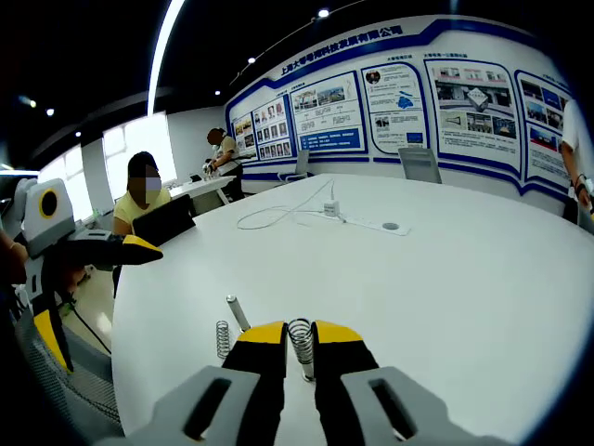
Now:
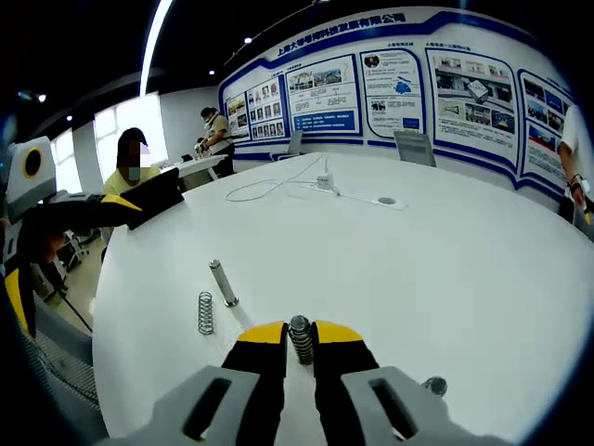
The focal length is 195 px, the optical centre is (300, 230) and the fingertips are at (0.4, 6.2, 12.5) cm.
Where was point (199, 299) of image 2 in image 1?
[216, 328]
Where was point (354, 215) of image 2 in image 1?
[359, 243]
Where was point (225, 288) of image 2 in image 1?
[241, 319]
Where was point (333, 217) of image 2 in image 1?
[339, 247]
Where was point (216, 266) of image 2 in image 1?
[233, 300]
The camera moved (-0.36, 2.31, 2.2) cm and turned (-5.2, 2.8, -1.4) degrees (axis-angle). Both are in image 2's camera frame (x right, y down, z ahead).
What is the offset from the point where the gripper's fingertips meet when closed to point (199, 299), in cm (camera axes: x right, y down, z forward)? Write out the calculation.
Same point in image 1: (216, 328)
Lens distortion: too large to triangulate
Depth by eye ≈ 19.0 cm
Right of the camera ≈ -11.5 cm
Down from the camera ≈ 7.9 cm
Offset = (right, down, depth) - fingertips = (-11.5, 7.9, 19.0) - (0.4, 6.2, 12.5) = (-11.9, 1.7, 6.5) cm
If I closed now, would that point be between the fingertips? no
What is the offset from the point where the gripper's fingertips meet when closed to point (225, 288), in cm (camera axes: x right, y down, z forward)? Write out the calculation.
Same point in image 1: (241, 319)
Lens distortion: too large to triangulate
Depth by eye ≈ 18.4 cm
Right of the camera ≈ -7.7 cm
Down from the camera ≈ 6.0 cm
Offset = (right, down, depth) - fingertips = (-7.7, 6.0, 18.4) - (0.4, 6.2, 12.5) = (-8.1, -0.2, 5.9) cm
If I closed now, would that point be between the fingertips? no
